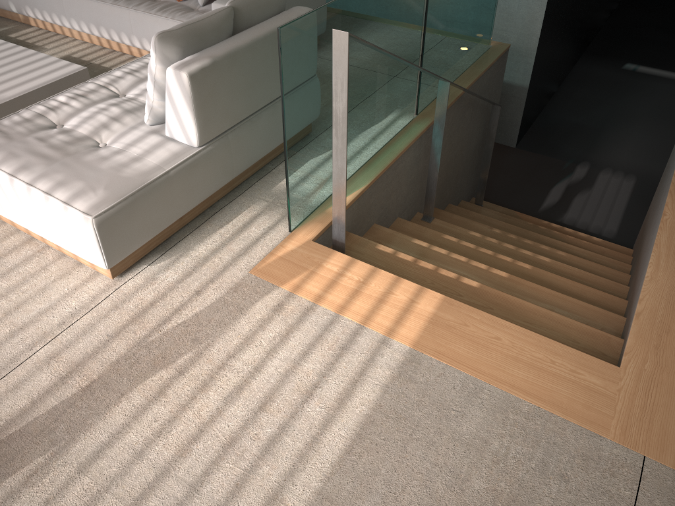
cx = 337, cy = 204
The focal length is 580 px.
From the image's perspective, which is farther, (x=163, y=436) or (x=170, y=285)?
(x=170, y=285)

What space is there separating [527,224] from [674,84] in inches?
175

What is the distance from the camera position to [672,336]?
2247 millimetres

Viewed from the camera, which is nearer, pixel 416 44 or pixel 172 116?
pixel 172 116

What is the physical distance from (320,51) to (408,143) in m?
1.11

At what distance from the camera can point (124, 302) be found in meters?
2.37

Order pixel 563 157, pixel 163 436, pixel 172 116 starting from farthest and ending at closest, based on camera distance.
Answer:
pixel 563 157, pixel 172 116, pixel 163 436

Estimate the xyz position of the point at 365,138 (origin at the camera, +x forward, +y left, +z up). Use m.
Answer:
(3.12, -0.15, 0.35)

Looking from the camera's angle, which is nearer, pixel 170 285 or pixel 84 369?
pixel 84 369

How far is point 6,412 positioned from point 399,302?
1461 millimetres

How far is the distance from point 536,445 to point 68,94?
2.66 metres

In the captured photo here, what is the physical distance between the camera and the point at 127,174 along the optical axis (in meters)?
2.43

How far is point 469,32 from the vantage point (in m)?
4.04

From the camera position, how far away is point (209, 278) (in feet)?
8.17

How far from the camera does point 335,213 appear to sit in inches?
105

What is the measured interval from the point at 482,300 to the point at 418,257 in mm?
548

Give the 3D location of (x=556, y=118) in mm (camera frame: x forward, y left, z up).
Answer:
(6809, -2554, 996)

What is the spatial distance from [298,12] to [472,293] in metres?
1.65

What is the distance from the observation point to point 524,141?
6390 mm

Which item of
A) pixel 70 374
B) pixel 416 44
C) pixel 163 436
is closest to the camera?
pixel 163 436

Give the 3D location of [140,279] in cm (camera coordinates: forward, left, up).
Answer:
(248, 84, -32)

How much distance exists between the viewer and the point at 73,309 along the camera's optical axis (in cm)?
234

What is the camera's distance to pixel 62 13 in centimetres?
453
